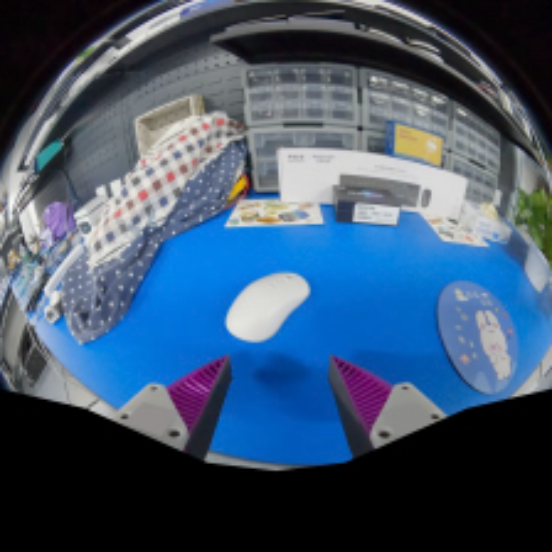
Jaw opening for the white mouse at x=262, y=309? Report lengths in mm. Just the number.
56

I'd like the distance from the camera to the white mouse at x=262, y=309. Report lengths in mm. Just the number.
242

